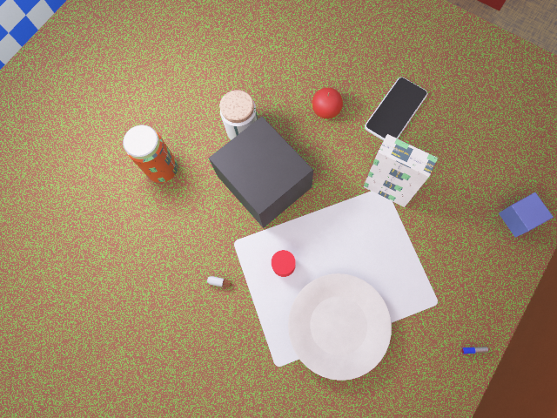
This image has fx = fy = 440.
Q: is the cylinder at pixel 283,263 closer than 190 centimetres to the camera
A: Yes
Q: Work out how far the box at pixel 399,171 is from the phone at pixel 396,109. A rough figure will do. Don't use digits.
A: Twenty-three centimetres
Q: Tell me if the surface at 231,165 is nearer to the camera than 30 centimetres.
A: No
